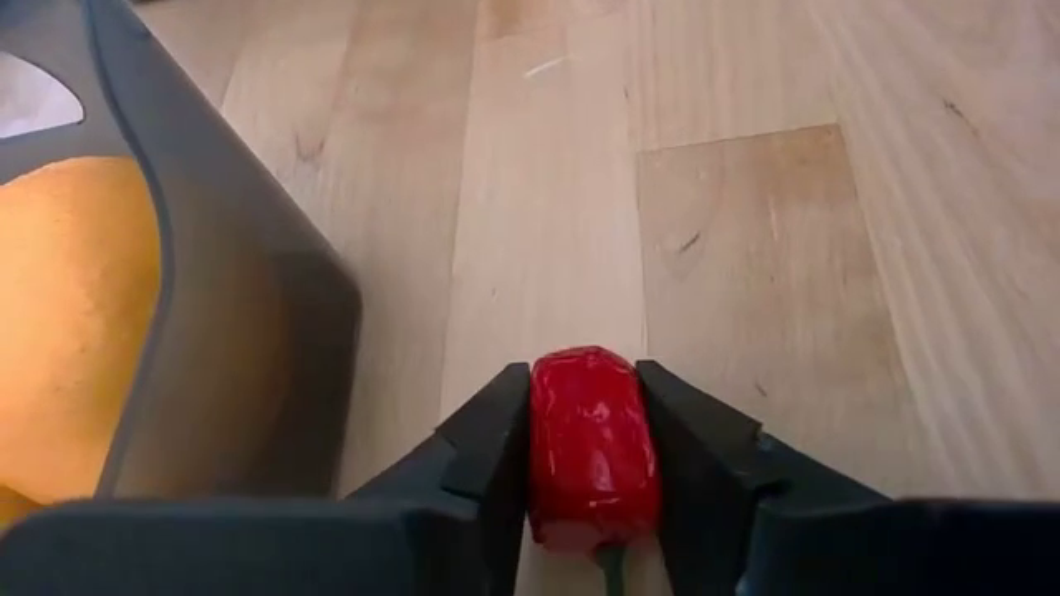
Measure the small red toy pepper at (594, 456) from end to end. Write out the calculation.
Physical span ≈ 3.5 cm
Endpoints: (593, 553), (596, 348)
Apparent span = √((596 − 593)² + (553 − 348)²) = 205 px
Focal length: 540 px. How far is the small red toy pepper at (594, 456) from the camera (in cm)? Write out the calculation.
Distance from the camera = focal length × physical span / apparent span = 540 × 3.5 / 205 = 9.2 cm
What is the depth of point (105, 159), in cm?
9.4
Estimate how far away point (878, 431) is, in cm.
9.7
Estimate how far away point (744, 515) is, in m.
0.06
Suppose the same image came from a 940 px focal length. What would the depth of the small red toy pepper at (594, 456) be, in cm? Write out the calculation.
Distance from the camera = focal length × physical span / apparent span = 940 × 3.5 / 205 = 16.0 cm
